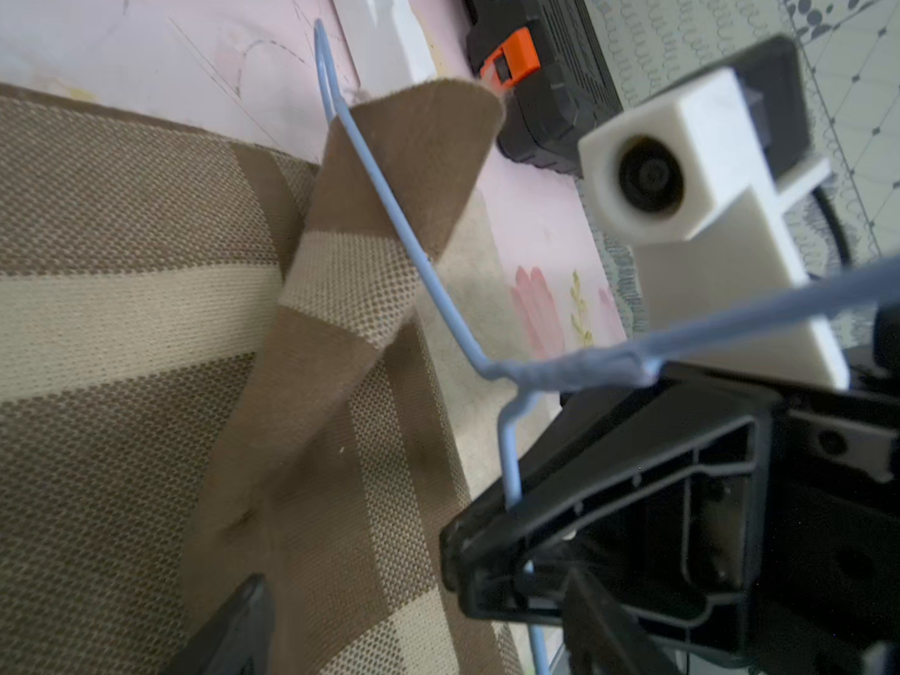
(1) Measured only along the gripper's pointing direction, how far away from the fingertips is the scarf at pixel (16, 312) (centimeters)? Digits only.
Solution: 4.3
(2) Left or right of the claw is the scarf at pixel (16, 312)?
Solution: left
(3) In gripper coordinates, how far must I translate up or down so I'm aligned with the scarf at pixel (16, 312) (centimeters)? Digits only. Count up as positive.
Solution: 4.7
